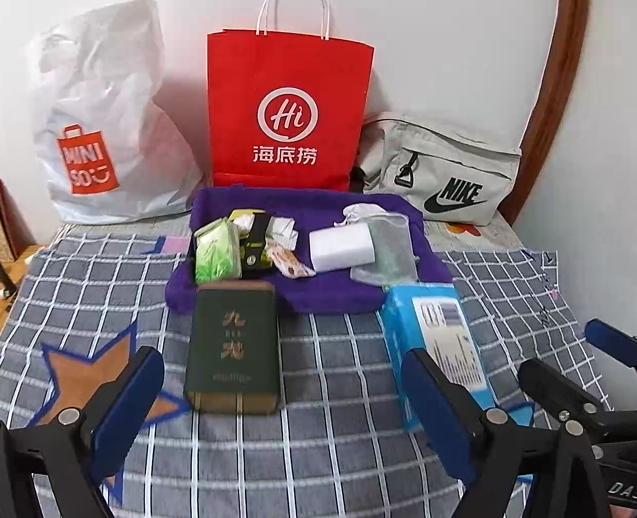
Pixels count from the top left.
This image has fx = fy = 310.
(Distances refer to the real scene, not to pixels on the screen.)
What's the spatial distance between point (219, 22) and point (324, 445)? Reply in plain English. Roughly 59.3 cm in a straight line.
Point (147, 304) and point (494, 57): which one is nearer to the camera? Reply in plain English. Point (147, 304) is the nearer one.
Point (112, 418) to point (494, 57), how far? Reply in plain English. About 76.4 cm.
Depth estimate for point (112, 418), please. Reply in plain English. Around 6.3 cm.
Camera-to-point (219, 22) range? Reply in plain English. Roughly 38.1 cm from the viewpoint.
